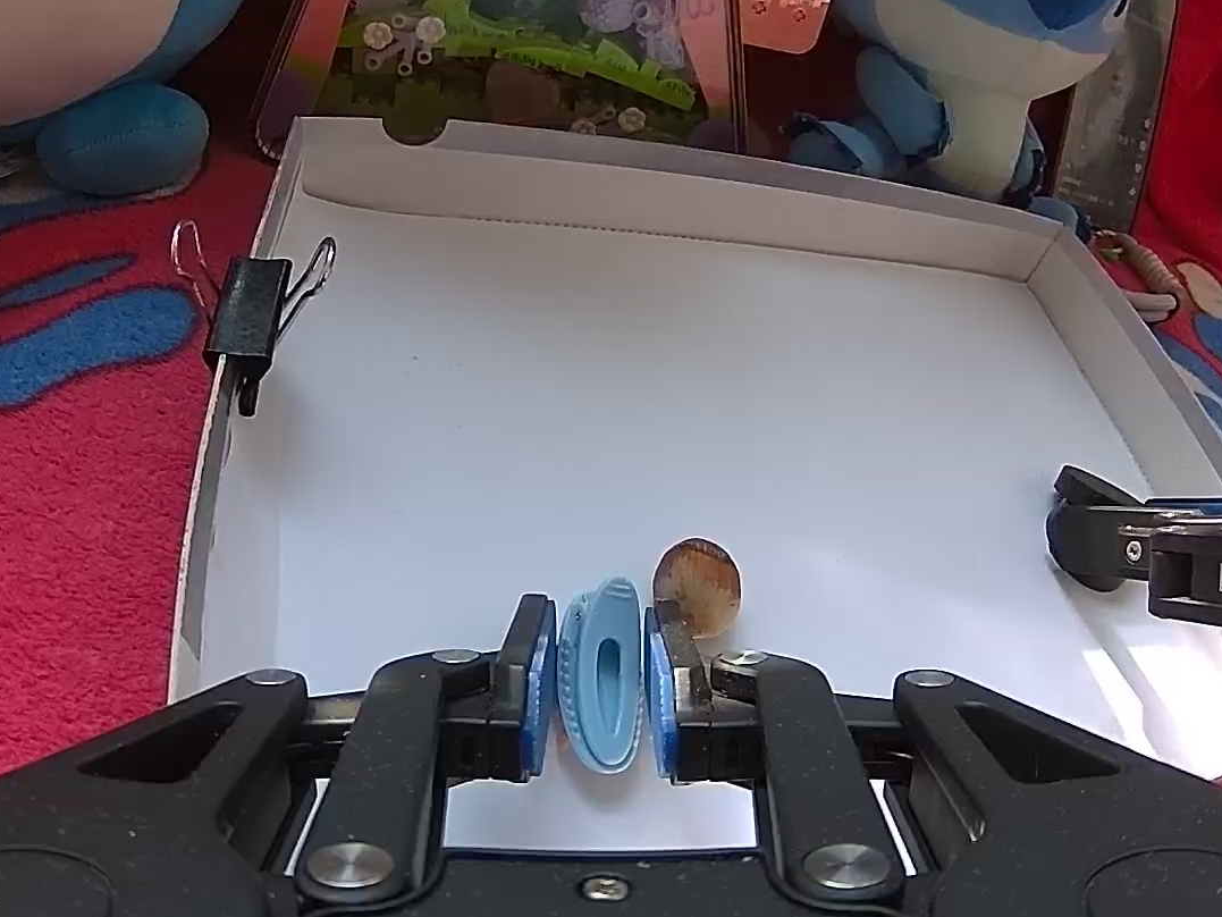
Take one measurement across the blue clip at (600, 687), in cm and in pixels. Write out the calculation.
True size ≈ 3.7 cm
Edges: (600, 583), (600, 773)
Size in the image = 773 - 583 = 190 px
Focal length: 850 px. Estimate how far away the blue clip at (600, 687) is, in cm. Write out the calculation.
Depth = focal length · true size / size in the image = 850 · 3.7 / 190 = 16.6 cm
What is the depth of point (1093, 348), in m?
0.294
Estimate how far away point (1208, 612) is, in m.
0.146
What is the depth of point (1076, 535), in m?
0.216
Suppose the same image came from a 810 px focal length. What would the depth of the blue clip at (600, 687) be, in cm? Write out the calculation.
Depth = focal length · true size / size in the image = 810 · 3.7 / 190 = 15.8 cm
